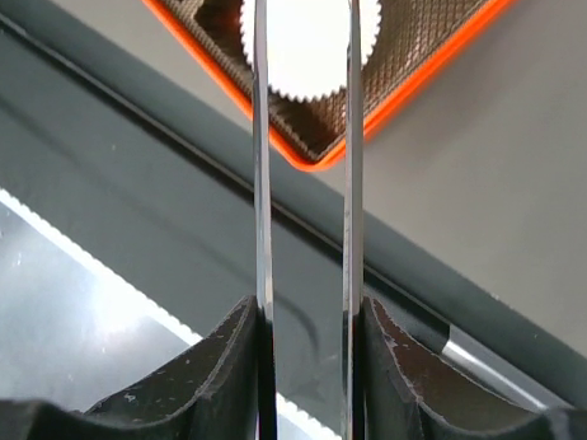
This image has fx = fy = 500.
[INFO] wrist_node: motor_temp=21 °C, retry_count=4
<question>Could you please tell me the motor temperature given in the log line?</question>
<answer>21 °C</answer>
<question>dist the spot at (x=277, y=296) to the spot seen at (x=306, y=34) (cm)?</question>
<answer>about 17.0 cm</answer>
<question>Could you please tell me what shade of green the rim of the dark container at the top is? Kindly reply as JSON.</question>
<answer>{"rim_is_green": false, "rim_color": "orange", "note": "The rim of the dark container is orange, not green."}</answer>
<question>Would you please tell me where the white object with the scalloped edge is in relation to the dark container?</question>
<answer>The white scalloped object is in the dark container.</answer>
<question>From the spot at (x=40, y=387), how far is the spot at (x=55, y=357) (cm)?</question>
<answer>about 4.5 cm</answer>
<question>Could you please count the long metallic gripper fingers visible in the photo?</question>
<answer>Two gripper fingers</answer>
